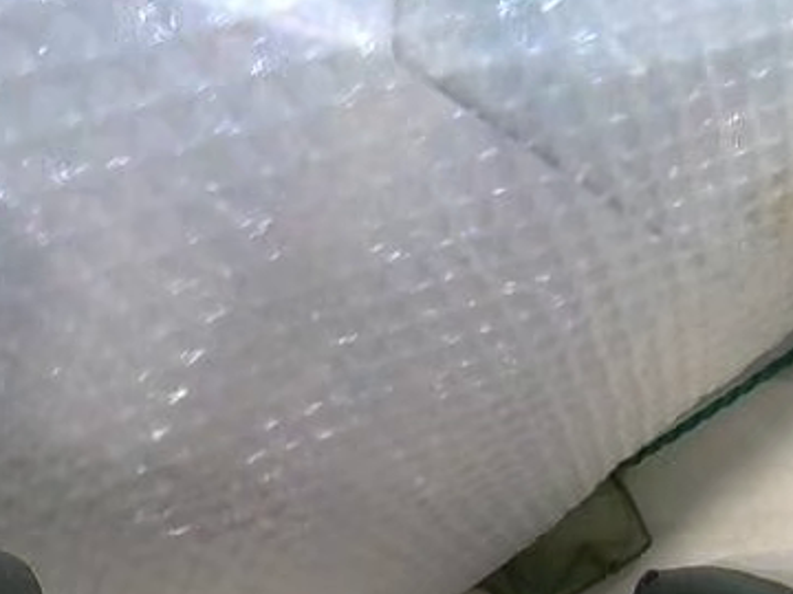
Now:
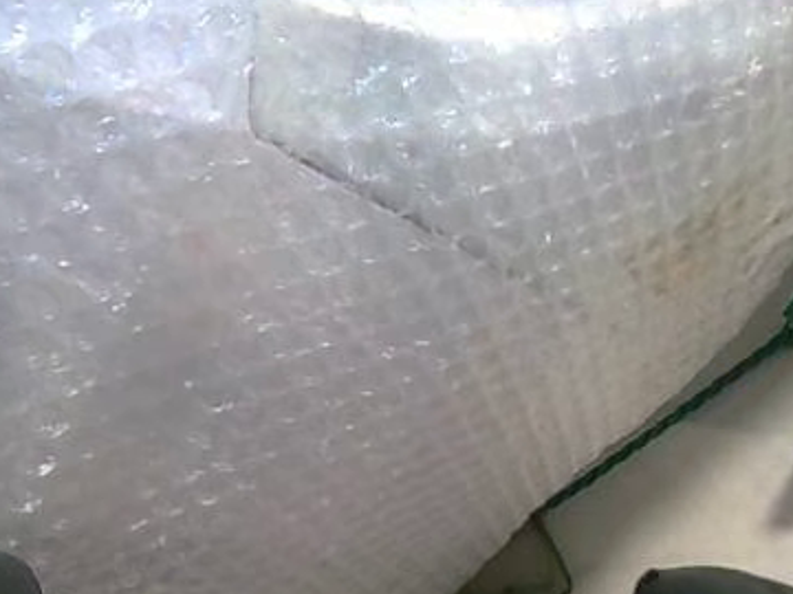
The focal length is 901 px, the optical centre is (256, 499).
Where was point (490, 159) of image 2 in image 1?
[623, 87]
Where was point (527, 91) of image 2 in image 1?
[667, 15]
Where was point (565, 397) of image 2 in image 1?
[670, 342]
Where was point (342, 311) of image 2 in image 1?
[467, 243]
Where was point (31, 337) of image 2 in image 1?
[175, 261]
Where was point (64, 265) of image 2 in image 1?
[212, 188]
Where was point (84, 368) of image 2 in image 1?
[222, 294]
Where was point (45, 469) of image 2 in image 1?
[177, 395]
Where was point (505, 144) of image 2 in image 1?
[639, 71]
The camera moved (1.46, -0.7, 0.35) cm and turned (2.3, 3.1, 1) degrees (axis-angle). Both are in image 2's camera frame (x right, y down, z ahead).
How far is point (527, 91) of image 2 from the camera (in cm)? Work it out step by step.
In image 1: (667, 15)
Lens distortion: small
Without the rotation = (667, 15) rotated by (-2.3, -3.1, -1) degrees = (594, 64)
Disparity in x = 594 - 527 = 67 px
Pixels from centre = 594 - 256 = 338 px
Depth = (focal length * move right - pixels from centre * move ahead) / disparity = (901 * 1.46 - 338 * 0.35) / 67 = (1315.46 - 118.3) / 67 = 1197.16 / 67 = 17.9 cm
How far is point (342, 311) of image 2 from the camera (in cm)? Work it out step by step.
In image 1: (467, 243)
Lens distortion: small
Without the rotation = (467, 243) rotated by (-2.3, -3.1, -1) degrees = (410, 281)
Disparity in x = 410 - 342 = 68 px
Pixels from centre = 410 - 256 = 154 px
Depth = (focal length * move right - pixels from centre * move ahead) / disparity = (901 * 1.46 - 154 * 0.35) / 68 = (1315.46 - 53.9) / 68 = 1261.56 / 68 = 18.6 cm
